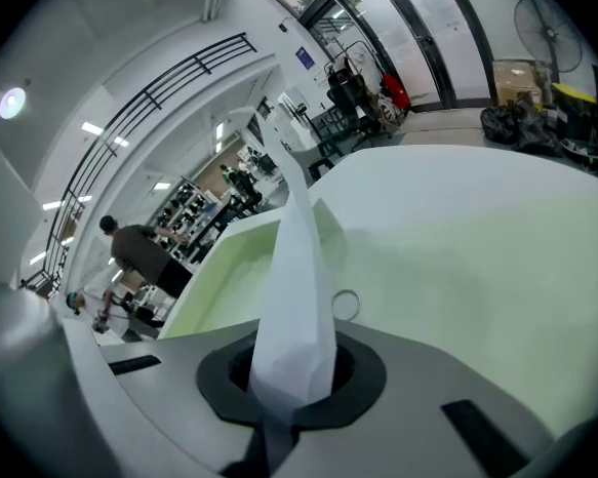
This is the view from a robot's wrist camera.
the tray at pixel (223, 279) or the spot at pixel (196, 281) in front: the spot at pixel (196, 281)
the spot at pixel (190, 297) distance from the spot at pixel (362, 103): 245.5cm
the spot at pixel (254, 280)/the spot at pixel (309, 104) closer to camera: the spot at pixel (254, 280)
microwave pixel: no microwave in this image
